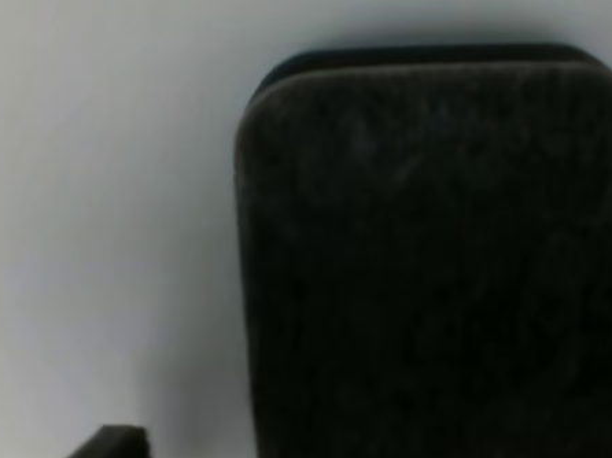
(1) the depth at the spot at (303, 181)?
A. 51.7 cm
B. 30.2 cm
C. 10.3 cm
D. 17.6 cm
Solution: C
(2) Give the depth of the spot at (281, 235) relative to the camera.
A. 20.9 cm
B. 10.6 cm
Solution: B
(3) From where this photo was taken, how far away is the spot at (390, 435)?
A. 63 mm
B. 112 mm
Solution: B
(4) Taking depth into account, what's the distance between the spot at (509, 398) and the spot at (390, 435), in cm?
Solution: 1.7 cm
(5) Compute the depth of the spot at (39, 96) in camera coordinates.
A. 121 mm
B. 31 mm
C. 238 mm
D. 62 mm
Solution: A
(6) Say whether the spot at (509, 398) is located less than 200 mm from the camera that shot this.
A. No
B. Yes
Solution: B
